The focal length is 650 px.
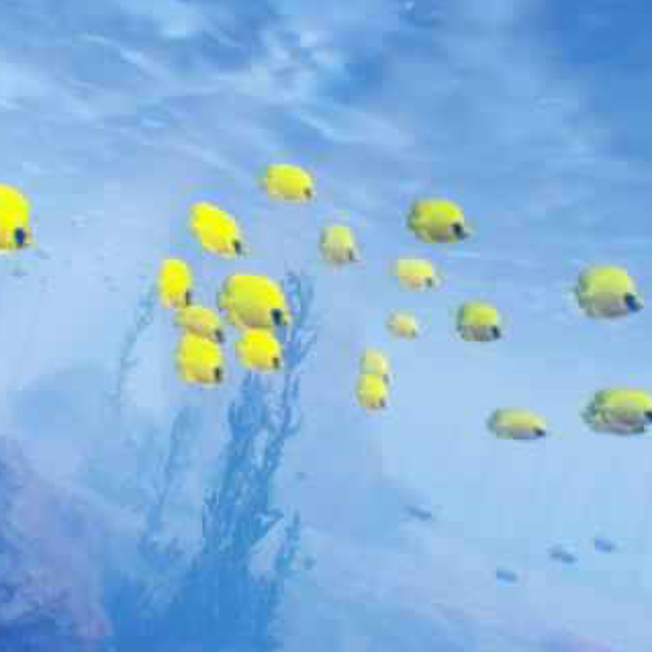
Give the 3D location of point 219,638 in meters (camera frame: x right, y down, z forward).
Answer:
(-2.49, 7.02, 14.70)

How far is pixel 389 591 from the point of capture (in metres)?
21.4

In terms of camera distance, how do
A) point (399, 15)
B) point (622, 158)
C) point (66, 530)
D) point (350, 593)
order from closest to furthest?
point (399, 15), point (66, 530), point (622, 158), point (350, 593)

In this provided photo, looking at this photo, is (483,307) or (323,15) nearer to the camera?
(483,307)

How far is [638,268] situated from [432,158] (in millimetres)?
9377

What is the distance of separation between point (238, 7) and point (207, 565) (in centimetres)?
1373

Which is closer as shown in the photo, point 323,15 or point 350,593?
point 323,15

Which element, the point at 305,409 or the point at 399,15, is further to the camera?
the point at 305,409

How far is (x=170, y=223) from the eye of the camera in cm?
3514

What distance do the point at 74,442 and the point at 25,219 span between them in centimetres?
2596

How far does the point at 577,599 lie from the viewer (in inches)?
1349

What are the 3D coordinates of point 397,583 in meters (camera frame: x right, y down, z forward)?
(2.22, 8.75, 23.13)

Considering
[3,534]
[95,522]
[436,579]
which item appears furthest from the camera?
[436,579]

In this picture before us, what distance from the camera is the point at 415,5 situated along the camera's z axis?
43.2ft

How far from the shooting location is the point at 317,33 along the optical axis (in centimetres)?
1485

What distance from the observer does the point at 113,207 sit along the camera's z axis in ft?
119

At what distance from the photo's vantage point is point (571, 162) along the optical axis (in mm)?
18028

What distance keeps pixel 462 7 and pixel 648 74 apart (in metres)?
3.94

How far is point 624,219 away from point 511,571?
1066 cm

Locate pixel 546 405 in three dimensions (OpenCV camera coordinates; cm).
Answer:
(2073, 763, 6759)

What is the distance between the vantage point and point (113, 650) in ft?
41.3

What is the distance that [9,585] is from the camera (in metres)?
10.5

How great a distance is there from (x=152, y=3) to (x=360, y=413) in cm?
2361
